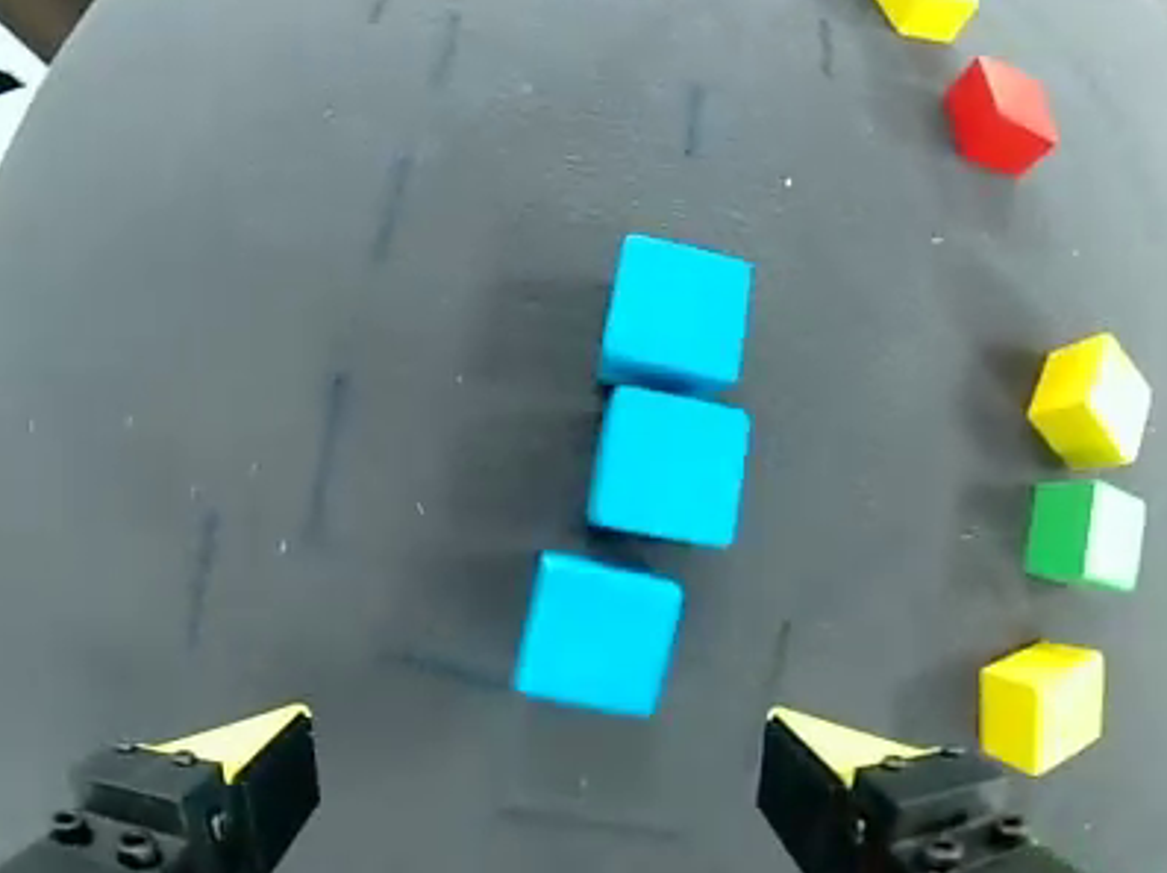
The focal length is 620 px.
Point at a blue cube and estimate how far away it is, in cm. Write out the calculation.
Position in the image: (604, 624)
Opposite edges: (528, 621), (669, 651)
Apparent span = sqrt((669 - 528)^2 + (651 - 621)^2) = 144 px
Actual span ≈ 3.1 cm
Distance from the camera = focal length * actual span / apparent span = 620 * 3.1 / 144 = 13.3 cm
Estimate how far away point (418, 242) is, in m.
0.16
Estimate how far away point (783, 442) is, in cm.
15.7
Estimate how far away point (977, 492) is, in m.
0.15
